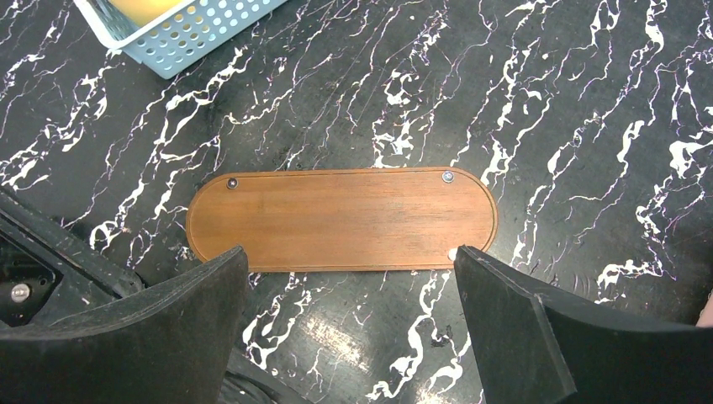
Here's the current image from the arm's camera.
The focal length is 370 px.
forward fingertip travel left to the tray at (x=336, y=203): 153 mm
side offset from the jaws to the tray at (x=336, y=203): 16 mm left
